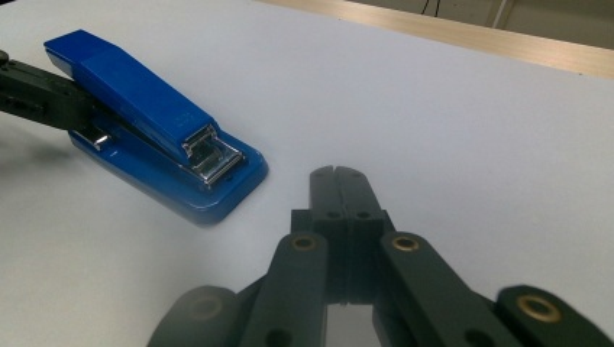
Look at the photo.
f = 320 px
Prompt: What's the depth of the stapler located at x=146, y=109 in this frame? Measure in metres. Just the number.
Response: 0.148

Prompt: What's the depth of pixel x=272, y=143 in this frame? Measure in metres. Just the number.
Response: 0.191

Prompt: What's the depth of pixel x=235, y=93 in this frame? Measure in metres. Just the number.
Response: 0.229

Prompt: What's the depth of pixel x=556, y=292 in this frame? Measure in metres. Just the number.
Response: 0.123

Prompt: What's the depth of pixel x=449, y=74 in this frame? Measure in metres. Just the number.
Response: 0.231

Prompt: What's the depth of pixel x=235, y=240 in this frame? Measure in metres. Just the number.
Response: 0.146

